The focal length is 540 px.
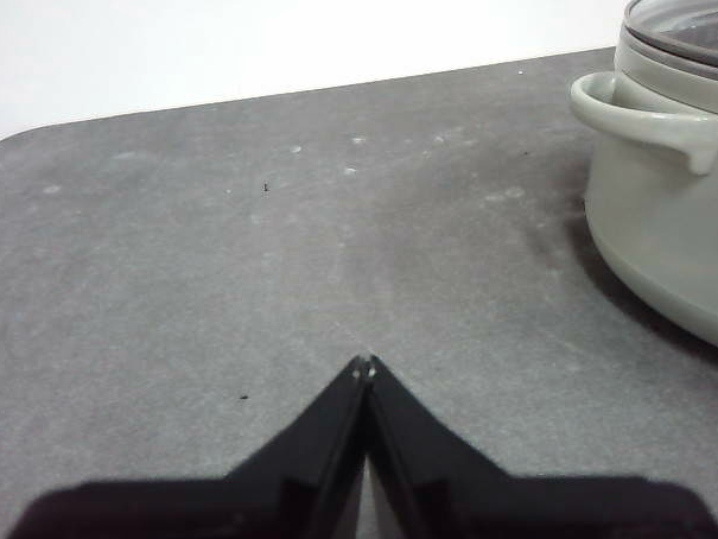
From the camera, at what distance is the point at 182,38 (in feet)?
2.198

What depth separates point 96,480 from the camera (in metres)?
0.243

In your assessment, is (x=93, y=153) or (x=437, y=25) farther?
(x=437, y=25)

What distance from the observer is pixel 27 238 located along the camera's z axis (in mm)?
445

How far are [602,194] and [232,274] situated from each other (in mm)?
235

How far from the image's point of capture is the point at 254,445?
24.9 centimetres

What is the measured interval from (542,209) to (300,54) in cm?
43.3

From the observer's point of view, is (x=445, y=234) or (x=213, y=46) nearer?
(x=445, y=234)

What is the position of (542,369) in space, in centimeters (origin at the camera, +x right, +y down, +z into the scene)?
(9.1, 5.0, 26.7)

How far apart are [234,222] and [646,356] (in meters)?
0.303

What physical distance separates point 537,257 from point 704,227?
127 mm

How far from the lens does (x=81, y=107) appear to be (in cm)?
70.4

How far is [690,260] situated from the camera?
236mm

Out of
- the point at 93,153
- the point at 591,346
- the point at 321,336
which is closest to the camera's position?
the point at 591,346

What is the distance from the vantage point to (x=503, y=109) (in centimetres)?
57.4

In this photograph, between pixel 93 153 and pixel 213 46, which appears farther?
pixel 213 46

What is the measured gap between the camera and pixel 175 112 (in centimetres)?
69.8

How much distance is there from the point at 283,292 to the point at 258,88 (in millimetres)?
454

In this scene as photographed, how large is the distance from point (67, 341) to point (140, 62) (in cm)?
47.6

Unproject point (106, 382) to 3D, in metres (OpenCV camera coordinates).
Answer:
(-0.136, 0.061, 0.294)

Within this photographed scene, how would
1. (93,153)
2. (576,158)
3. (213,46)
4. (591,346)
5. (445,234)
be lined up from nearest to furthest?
(591,346) < (445,234) < (576,158) < (93,153) < (213,46)

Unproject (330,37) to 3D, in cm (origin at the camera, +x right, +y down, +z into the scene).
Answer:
(-3.6, -29.5, 68.6)

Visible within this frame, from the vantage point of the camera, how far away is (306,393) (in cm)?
27.1
